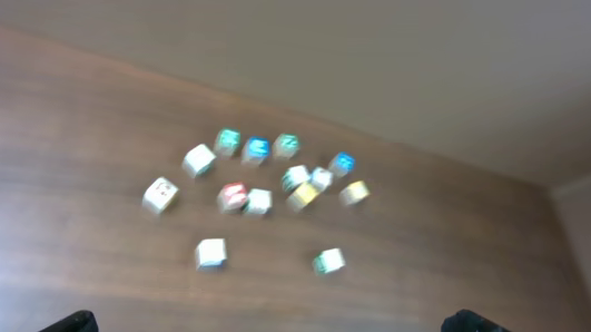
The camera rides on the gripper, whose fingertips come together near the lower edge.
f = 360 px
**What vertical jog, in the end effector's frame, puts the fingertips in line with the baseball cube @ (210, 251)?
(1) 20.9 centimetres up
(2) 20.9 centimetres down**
(2)

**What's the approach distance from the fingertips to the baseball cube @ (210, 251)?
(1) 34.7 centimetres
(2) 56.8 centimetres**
(1)

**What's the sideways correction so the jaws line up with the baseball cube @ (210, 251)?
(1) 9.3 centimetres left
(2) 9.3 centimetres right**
(1)

